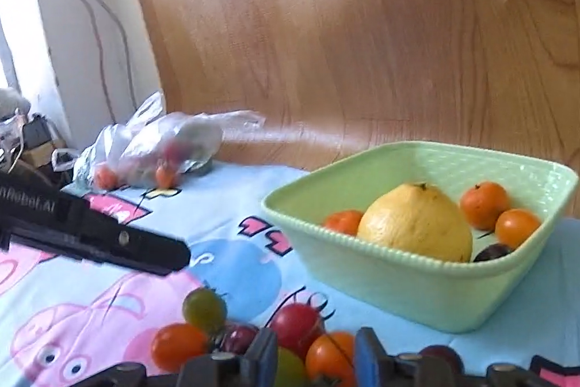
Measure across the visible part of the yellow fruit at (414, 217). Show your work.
Real size ≈ 5.8 cm
Endpoints: (369, 206), (470, 231)
Apparent size = √((470 - 369)² + (231 - 206)²) = 104 px
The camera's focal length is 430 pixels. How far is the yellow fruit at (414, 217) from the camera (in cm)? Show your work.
Depth = focal length · real size / apparent size = 430 · 5.8 / 104 = 24.0 cm
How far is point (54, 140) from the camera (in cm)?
73.4
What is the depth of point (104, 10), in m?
0.70
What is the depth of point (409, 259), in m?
0.19
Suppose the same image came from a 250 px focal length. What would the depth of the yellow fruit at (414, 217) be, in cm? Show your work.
Depth = focal length · real size / apparent size = 250 · 5.8 / 104 = 13.9 cm
